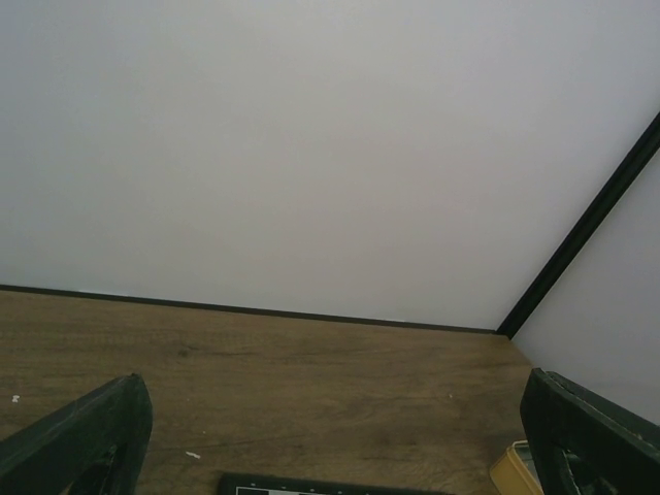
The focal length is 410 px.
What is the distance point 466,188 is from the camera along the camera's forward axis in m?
0.711

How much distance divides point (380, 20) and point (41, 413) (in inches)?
22.99

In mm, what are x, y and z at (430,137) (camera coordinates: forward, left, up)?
(631, -151, 177)

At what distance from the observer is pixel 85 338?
48.5 centimetres

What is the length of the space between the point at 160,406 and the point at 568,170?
0.801m

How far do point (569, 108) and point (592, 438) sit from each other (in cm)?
77.8

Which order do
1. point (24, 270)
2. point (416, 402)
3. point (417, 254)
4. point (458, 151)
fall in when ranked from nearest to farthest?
point (24, 270)
point (416, 402)
point (458, 151)
point (417, 254)

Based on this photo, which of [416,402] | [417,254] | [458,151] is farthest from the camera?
[417,254]

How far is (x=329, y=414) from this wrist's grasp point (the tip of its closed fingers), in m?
0.478

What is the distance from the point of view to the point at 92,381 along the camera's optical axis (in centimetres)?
44.3

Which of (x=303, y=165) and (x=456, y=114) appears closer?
(x=303, y=165)

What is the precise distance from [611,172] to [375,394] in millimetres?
671

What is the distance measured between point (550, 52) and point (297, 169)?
0.437 metres

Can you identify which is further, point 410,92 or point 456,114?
point 456,114

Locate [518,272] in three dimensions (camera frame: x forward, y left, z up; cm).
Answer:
(89.8, -41.1, -4.8)

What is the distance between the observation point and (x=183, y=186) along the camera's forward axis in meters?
0.538

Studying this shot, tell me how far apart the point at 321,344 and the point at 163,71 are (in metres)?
0.443

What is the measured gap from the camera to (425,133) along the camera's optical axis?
0.624 metres

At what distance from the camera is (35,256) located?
1.699 ft

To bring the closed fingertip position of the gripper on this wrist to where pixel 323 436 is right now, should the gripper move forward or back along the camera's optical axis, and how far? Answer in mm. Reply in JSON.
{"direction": "forward", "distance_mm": 406}

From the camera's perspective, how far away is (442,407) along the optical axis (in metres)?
0.637

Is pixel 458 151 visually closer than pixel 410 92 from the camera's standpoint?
No

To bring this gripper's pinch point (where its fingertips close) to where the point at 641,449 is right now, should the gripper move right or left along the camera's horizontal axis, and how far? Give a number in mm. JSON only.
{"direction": "right", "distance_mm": 45}

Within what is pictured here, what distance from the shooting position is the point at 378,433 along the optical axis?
0.542m

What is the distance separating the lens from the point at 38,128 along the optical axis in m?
0.447

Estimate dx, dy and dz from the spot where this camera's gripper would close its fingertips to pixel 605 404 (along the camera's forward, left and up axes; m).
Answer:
(-0.023, -0.049, 0.007)

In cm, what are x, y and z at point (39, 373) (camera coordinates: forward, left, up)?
(42.6, 31.4, -13.1)
